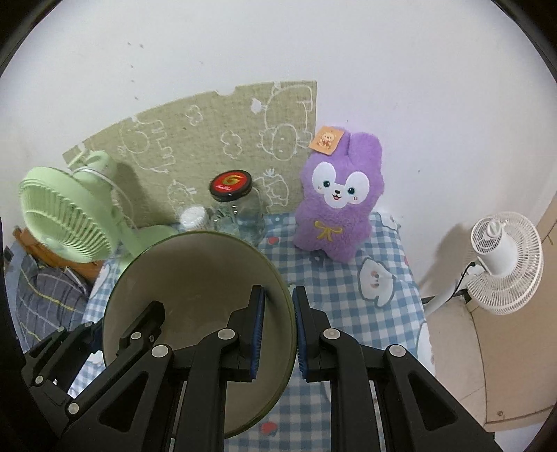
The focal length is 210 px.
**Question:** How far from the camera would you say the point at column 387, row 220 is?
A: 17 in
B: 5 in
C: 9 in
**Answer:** A

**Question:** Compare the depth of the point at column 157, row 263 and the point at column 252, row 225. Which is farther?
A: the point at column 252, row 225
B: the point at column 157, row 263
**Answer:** A

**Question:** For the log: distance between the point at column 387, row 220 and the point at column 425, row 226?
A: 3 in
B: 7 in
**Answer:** B

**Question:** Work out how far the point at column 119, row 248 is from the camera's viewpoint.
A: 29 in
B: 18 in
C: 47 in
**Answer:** B

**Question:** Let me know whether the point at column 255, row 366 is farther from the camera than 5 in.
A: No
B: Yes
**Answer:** A

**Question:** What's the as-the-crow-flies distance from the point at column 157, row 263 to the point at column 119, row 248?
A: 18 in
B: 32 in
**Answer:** A

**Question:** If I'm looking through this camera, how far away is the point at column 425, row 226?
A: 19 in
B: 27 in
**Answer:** A

